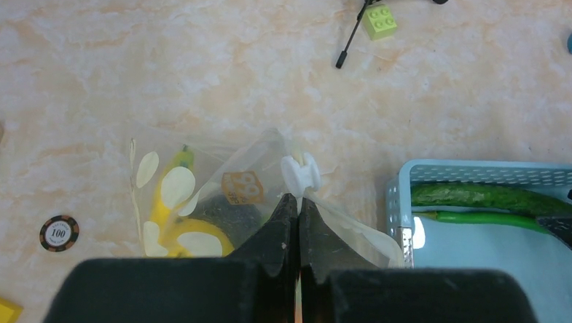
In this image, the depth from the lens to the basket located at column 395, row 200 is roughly 32 cm.
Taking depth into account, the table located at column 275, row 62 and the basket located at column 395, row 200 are 23 cm apart.
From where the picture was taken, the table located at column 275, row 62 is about 42 cm away.
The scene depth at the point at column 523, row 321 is 3 cm.
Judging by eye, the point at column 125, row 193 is 37 cm from the camera.
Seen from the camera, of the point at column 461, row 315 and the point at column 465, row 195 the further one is the point at column 465, row 195.
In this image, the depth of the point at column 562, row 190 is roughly 37 cm.
